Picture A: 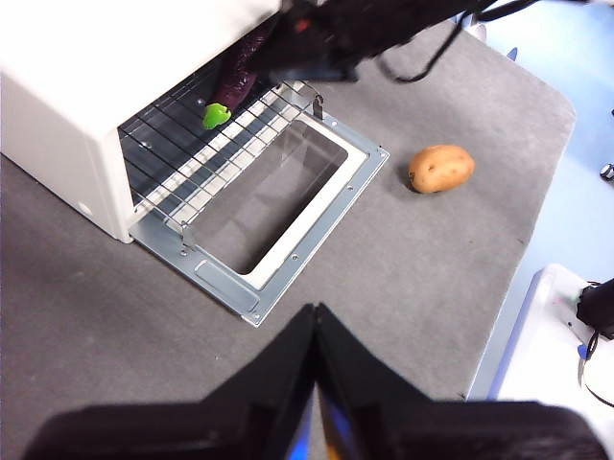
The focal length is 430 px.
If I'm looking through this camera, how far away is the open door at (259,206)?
538 millimetres.
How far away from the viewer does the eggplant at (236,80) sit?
471 millimetres.
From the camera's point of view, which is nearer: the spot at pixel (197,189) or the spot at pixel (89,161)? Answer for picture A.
The spot at pixel (89,161).
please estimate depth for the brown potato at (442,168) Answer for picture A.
573 millimetres.
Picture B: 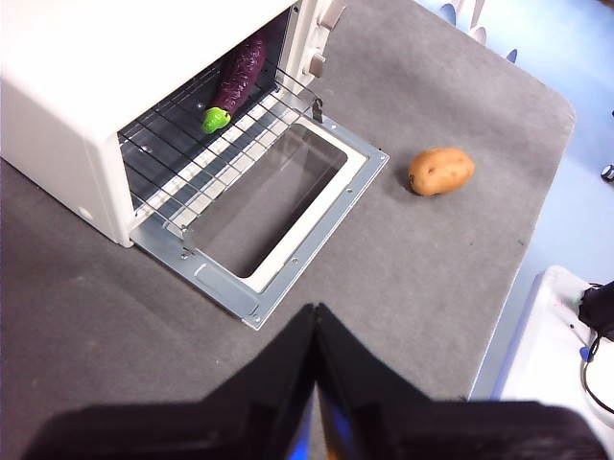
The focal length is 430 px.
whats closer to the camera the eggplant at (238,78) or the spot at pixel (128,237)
The spot at pixel (128,237).
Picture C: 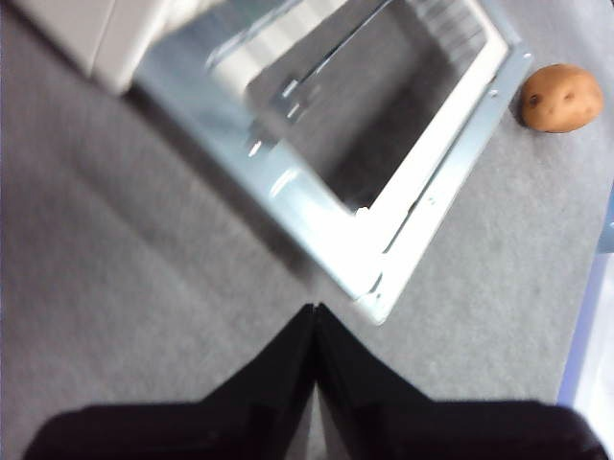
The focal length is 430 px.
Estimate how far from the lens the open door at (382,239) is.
230 millimetres.
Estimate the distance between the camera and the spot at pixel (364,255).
219 millimetres.
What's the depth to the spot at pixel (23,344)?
170 millimetres.
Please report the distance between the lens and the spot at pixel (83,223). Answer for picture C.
191 millimetres.
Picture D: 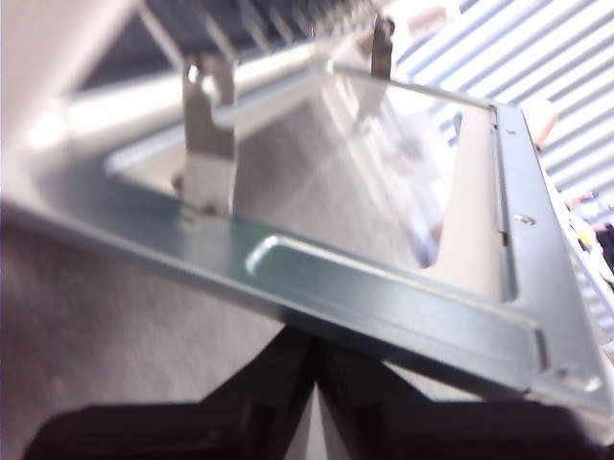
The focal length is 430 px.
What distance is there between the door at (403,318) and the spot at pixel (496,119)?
242 millimetres.
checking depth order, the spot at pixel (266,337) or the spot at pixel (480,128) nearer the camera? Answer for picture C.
The spot at pixel (266,337).
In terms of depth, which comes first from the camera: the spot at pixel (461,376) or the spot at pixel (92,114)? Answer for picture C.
The spot at pixel (92,114).
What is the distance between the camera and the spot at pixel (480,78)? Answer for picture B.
769 millimetres.
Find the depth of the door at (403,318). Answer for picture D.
98 millimetres.
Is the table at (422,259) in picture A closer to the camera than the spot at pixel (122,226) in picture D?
No.
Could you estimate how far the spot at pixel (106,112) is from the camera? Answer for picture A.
304 millimetres.
